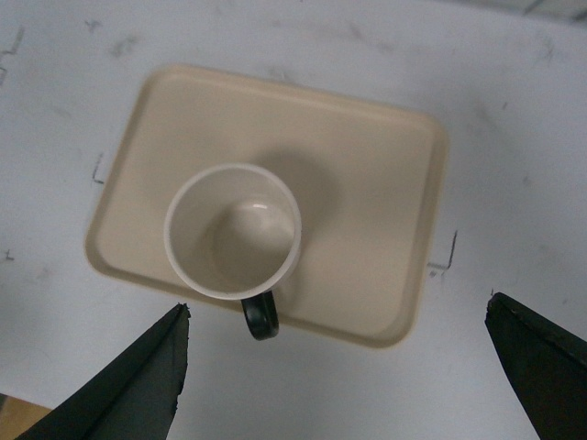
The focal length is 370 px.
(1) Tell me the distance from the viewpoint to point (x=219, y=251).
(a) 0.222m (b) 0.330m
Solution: (b) 0.330m
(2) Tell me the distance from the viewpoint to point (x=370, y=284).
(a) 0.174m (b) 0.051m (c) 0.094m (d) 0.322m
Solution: (d) 0.322m
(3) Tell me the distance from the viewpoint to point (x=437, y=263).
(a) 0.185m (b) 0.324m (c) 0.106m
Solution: (b) 0.324m
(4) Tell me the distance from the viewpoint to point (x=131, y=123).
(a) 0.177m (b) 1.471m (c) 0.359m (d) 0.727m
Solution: (c) 0.359m
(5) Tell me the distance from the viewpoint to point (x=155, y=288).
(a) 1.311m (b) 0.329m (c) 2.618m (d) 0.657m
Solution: (b) 0.329m
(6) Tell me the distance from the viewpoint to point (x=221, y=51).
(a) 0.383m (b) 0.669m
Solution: (a) 0.383m
